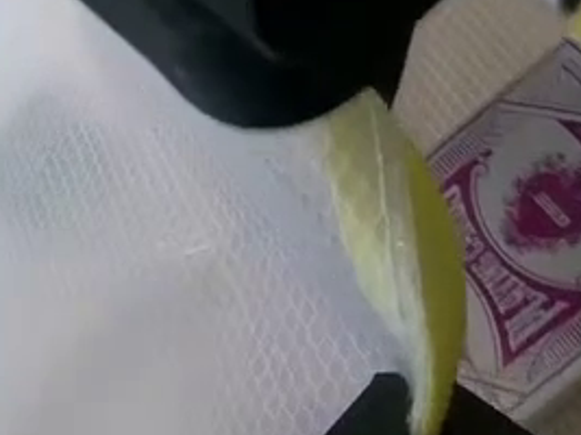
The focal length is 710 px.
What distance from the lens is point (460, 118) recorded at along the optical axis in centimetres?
19.6

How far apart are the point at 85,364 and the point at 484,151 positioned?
12.9 cm

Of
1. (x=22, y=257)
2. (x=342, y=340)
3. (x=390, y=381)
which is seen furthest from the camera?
(x=22, y=257)

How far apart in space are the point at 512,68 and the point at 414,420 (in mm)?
138

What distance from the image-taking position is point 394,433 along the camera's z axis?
78 millimetres

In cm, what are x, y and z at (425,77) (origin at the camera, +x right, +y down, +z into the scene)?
(4.0, -4.1, 20.8)

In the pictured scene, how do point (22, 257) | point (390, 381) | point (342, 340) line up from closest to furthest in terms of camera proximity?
point (390, 381) → point (342, 340) → point (22, 257)

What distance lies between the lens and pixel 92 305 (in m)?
0.215

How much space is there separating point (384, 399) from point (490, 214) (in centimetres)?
10.3

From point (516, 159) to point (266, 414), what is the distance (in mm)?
94

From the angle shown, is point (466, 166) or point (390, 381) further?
point (466, 166)

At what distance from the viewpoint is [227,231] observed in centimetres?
20.5

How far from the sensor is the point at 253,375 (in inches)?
7.35

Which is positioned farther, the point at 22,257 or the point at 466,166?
the point at 22,257

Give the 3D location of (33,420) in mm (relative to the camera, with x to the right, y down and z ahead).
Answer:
(-74, 60, 208)

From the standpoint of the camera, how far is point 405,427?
8.1 centimetres

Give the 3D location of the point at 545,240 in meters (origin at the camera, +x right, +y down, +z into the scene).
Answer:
(0.064, 0.006, 0.172)

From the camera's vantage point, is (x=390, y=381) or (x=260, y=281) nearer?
(x=390, y=381)

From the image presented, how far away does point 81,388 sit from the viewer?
207mm

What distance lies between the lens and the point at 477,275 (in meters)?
0.175

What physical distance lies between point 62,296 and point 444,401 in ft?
0.525

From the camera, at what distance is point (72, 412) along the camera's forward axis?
205mm
